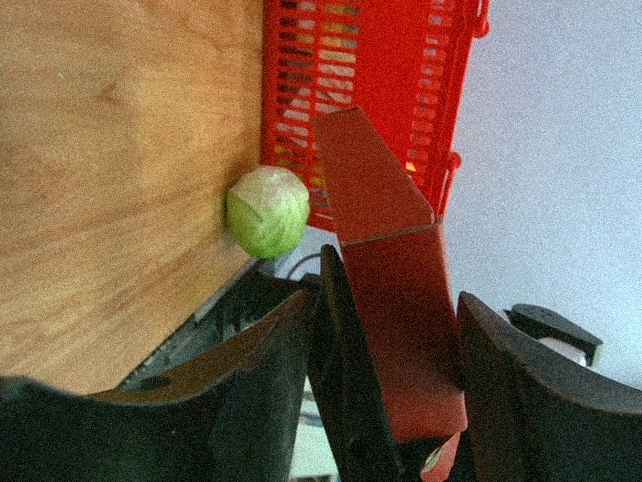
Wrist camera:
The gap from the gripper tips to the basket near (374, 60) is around 40 centimetres.
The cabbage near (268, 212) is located 32 centimetres from the end effector's fingertips.
